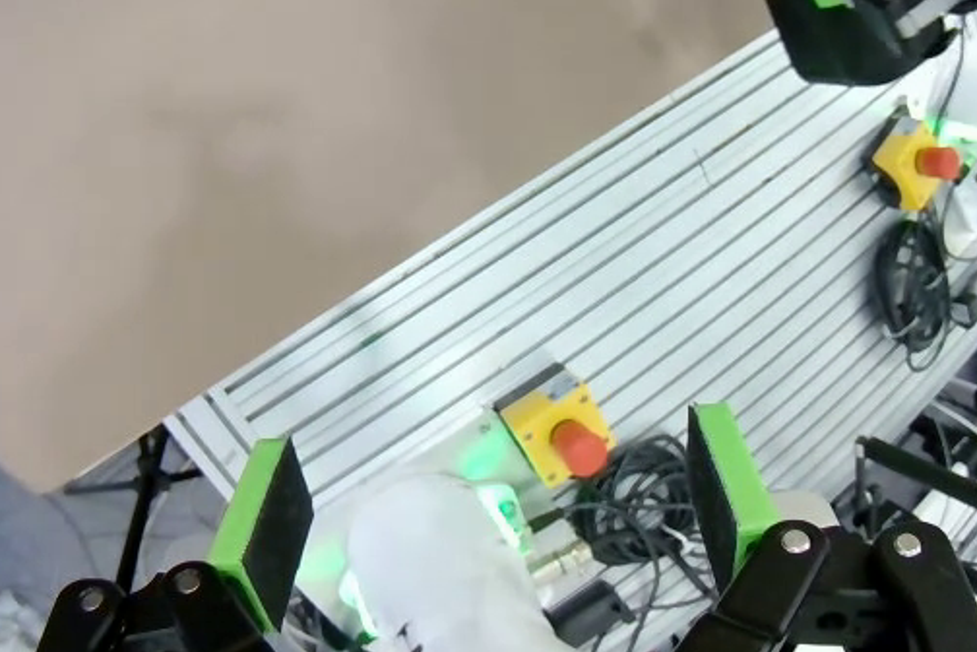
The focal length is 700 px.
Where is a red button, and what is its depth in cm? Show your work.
Position in the image: (584, 451)
Edge pixels: (563, 421), (598, 472)
Apparent size = sqrt((598 - 563)**2 + (472 - 421)**2) = 62 px
Physical size ~ 5.2 cm
Distance from the camera = focal length * physical size / apparent size = 700 * 5.2 / 62 = 58.7 cm
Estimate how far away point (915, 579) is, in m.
0.079
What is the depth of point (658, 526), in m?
0.675
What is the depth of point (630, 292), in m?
0.647
